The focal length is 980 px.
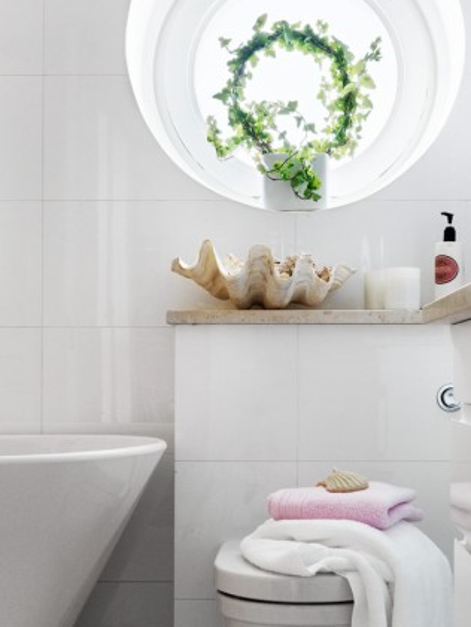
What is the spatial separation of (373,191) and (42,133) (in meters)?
0.84

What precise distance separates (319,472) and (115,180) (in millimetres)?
870

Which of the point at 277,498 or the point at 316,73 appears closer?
the point at 277,498

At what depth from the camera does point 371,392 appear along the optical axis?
2.20 metres

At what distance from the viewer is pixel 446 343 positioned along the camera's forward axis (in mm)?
2199

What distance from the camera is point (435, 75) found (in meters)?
2.66

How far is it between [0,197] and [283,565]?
123cm

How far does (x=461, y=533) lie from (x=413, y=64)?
168 cm

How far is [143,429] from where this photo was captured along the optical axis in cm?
238

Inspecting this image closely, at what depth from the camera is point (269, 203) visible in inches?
93.7

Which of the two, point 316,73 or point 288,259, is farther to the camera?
point 316,73

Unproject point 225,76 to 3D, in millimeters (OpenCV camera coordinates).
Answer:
(-26, -660, 2759)

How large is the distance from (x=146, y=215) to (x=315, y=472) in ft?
2.47

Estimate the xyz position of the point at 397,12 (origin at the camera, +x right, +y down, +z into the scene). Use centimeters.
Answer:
(44, -82, 269)

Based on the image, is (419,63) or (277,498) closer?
(277,498)

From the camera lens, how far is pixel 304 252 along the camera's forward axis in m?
2.39

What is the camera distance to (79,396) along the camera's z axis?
94.2 inches

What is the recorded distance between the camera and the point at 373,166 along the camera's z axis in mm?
2659

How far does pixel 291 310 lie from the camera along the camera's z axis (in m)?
2.21

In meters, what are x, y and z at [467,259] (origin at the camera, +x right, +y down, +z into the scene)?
(0.57, -0.13, 2.36)

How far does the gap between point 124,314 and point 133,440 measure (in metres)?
0.37
